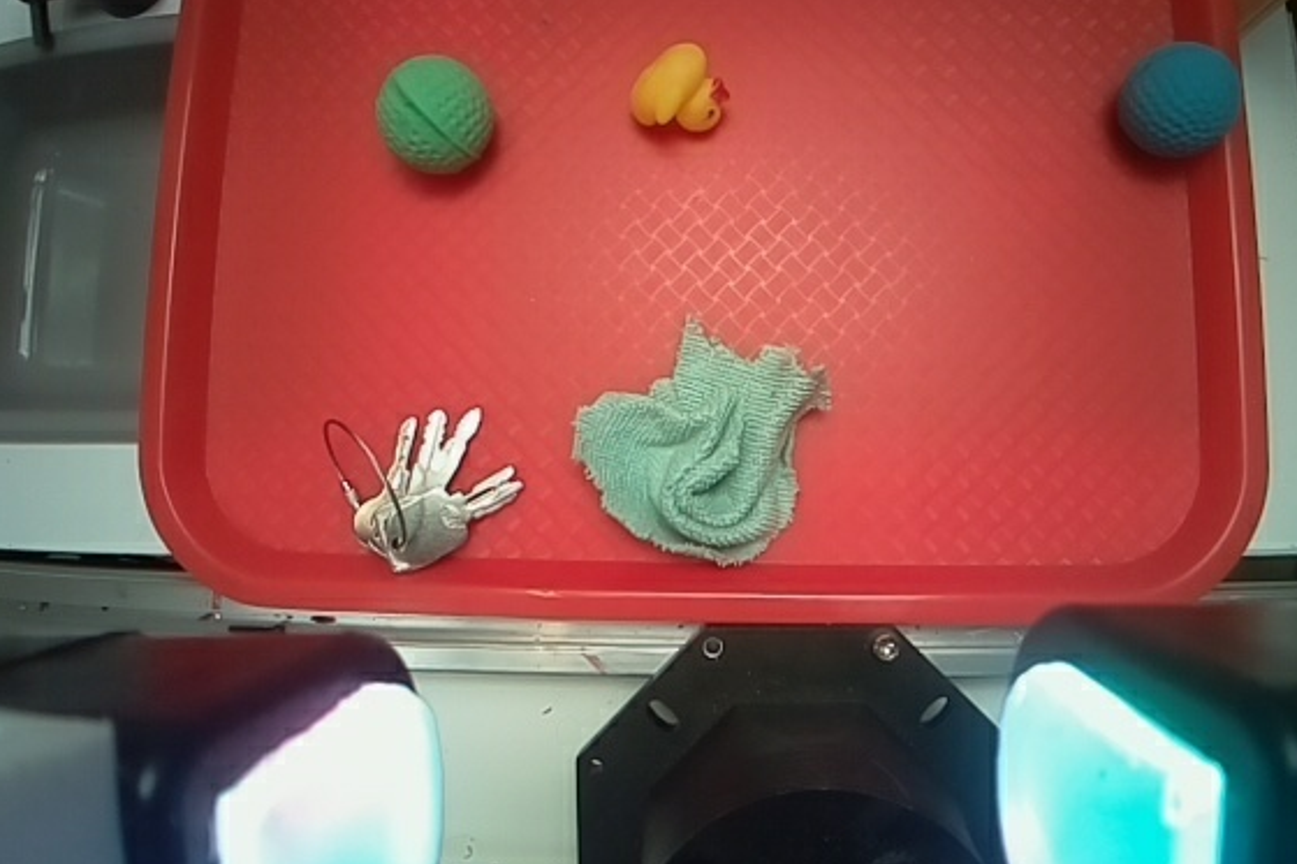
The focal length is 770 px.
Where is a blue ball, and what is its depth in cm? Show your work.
Pixel: (1180, 98)
Opposite edges: (1119, 100), (1242, 100)
Apparent size = 1242 − 1119 = 123 px
Physical size ≈ 4.2 cm
Depth = focal length × physical size ÷ apparent size = 770 × 4.2 ÷ 123 = 26.3 cm
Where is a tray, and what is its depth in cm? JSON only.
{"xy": [198, 302], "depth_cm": 28.1}
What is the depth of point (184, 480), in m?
0.273
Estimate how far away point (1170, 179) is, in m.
0.286
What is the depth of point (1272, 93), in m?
0.294
